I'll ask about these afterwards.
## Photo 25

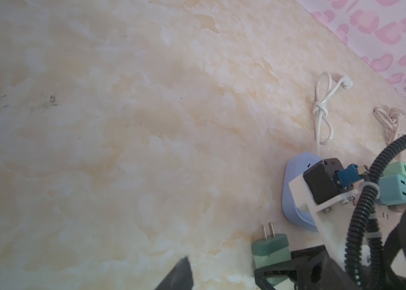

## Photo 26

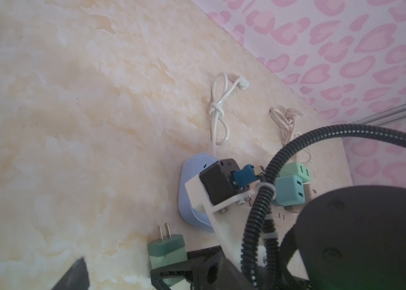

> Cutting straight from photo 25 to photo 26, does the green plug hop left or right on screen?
left
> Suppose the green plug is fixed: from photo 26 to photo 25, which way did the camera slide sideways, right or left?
left
